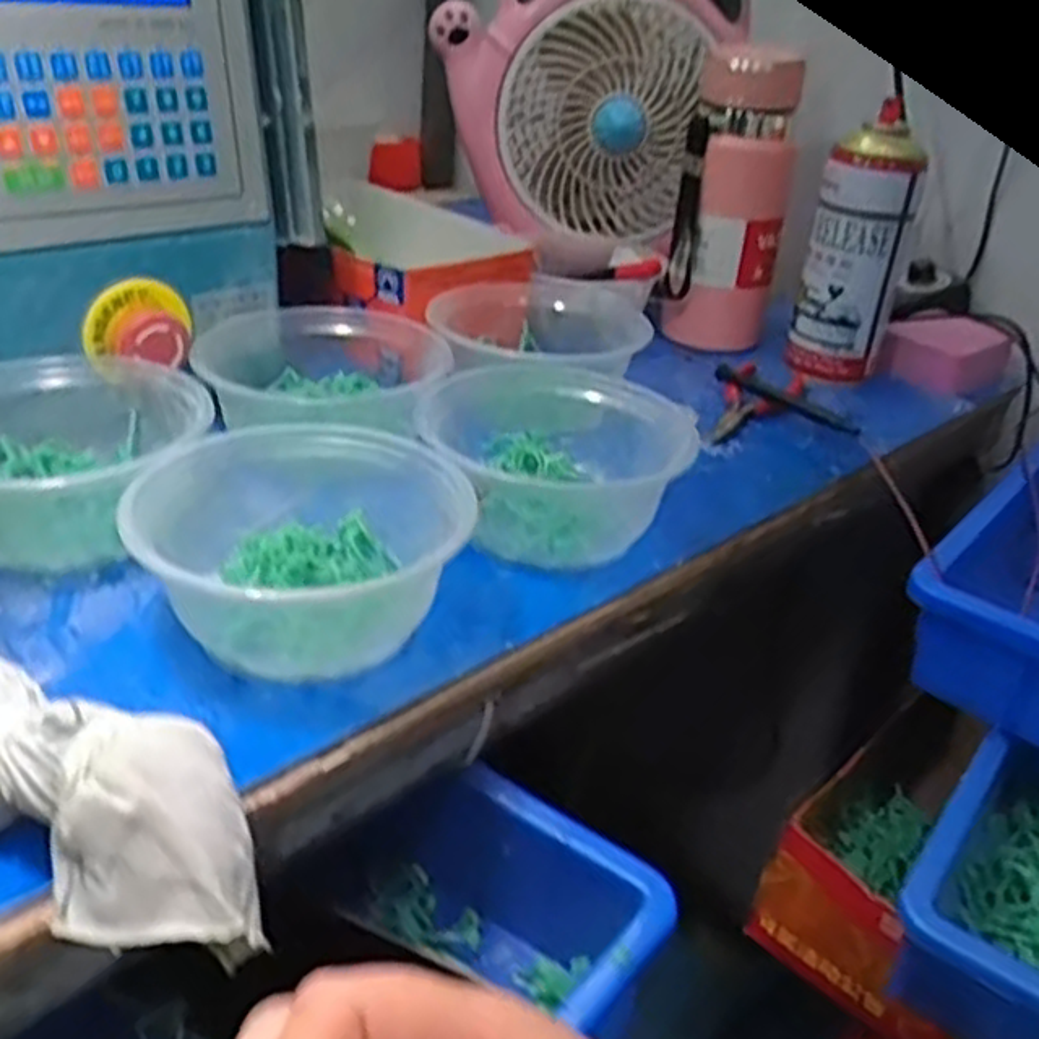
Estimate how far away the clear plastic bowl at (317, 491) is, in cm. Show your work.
Endpoints: (116, 526), (475, 526)
Real span ~ 15.1 cm
Span in the image = 475 - 116 = 359 px
Focal length ~ 1000 px
Depth = focal length * real span / span in the image = 1000 * 15.1 / 359 = 42.1 cm
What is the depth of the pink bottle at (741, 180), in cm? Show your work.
Endpoints: (757, 45), (707, 352)
Real span ~ 23.0 cm
Span in the image = sqrt((757 - 707)**2 + (352 - 45)**2) = 311 px
Depth = focal length * real span / span in the image = 1000 * 23.0 / 311 = 74.0 cm
